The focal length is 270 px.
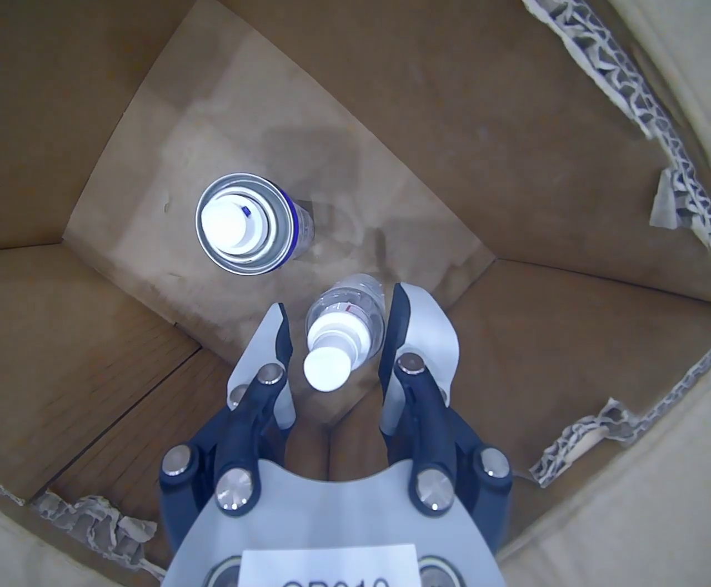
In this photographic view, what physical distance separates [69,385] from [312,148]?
211 mm

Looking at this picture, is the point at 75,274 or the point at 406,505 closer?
the point at 406,505

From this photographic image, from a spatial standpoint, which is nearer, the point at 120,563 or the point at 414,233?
the point at 120,563

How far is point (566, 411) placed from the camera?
0.106 metres

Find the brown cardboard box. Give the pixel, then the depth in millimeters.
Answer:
(555, 334), 135 millimeters

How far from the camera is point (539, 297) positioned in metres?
0.159

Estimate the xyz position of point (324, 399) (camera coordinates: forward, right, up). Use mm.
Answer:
(251, -20, -100)

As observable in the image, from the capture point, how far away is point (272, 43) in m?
0.179

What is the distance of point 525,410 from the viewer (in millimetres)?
121

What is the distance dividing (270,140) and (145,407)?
19.8 centimetres

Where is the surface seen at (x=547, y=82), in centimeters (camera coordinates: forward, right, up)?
(6.9, 5.7, 5.9)

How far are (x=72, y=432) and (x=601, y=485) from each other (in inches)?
9.00

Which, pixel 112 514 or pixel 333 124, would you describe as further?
pixel 333 124

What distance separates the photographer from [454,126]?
11.7 centimetres

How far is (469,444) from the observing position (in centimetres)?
7.0

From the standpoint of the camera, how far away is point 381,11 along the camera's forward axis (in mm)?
88

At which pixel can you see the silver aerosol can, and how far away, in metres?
(245, 223), 0.102 metres

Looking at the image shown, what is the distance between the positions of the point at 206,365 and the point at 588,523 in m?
0.243

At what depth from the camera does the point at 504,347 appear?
157mm
